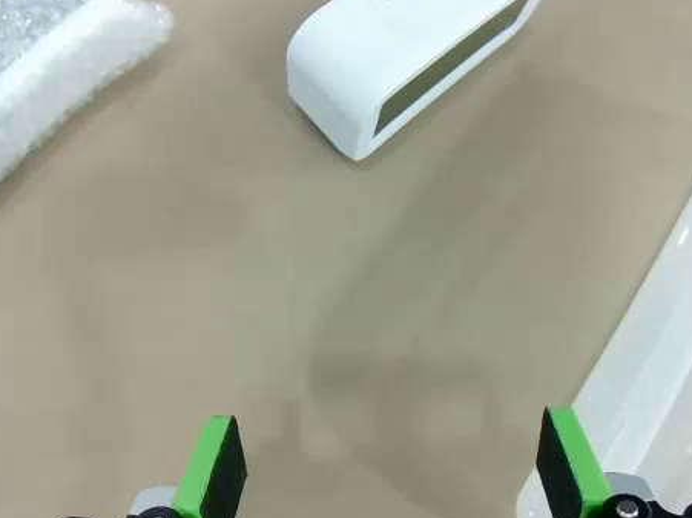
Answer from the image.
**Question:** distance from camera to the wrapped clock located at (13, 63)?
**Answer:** 8.4 inches

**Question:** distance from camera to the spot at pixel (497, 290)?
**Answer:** 10.8 inches

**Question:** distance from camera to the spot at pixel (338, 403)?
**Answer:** 10.2 inches

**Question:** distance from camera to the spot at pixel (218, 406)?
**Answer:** 10.0 inches

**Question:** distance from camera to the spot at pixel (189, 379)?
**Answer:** 10.0 inches

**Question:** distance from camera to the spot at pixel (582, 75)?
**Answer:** 11.8 inches

